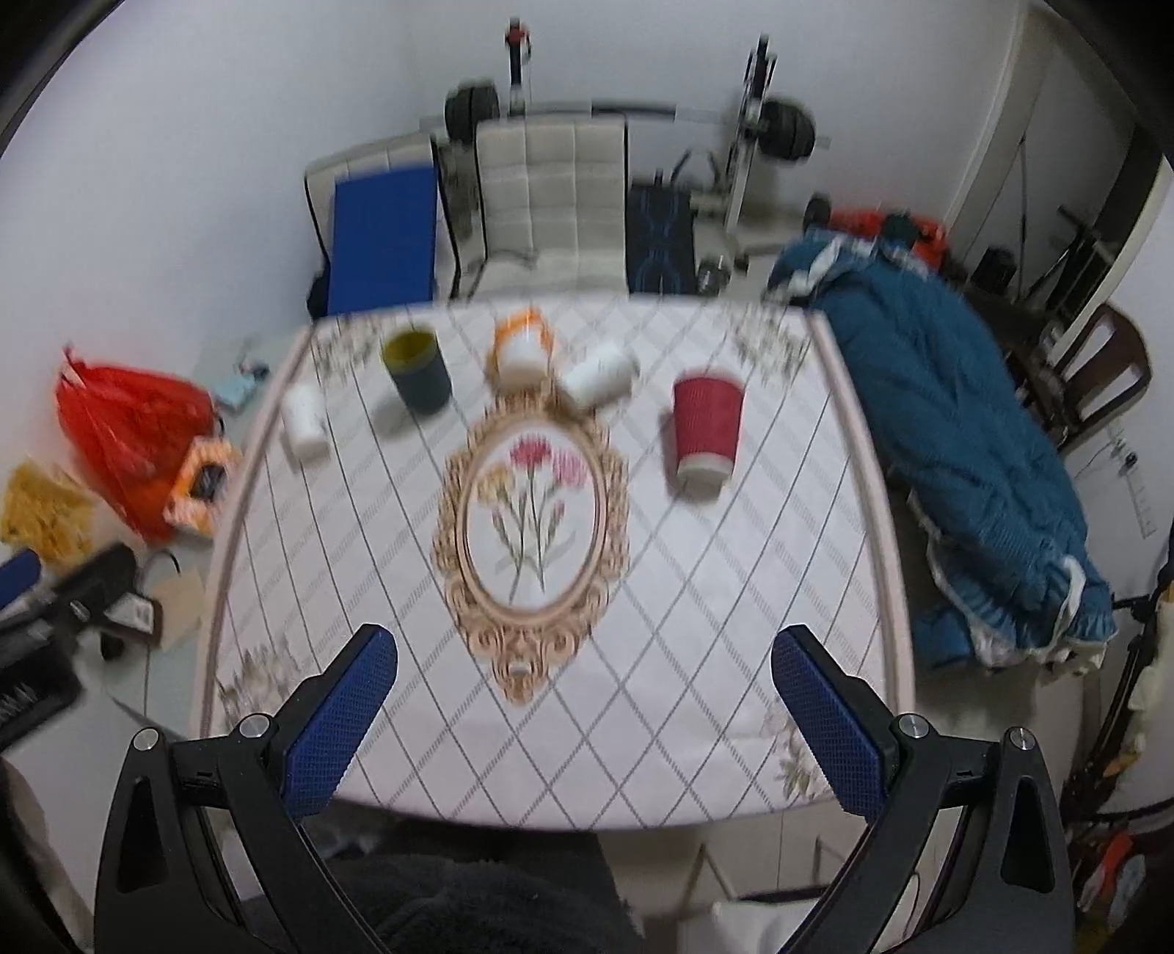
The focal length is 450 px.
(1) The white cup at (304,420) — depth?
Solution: About 49.4 centimetres.
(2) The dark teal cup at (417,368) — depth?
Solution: About 46.8 centimetres.
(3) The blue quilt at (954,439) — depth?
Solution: About 91.0 centimetres.
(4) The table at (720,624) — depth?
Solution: About 44.1 centimetres.
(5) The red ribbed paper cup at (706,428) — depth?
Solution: About 46.6 centimetres.
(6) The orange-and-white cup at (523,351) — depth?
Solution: About 52.0 centimetres.
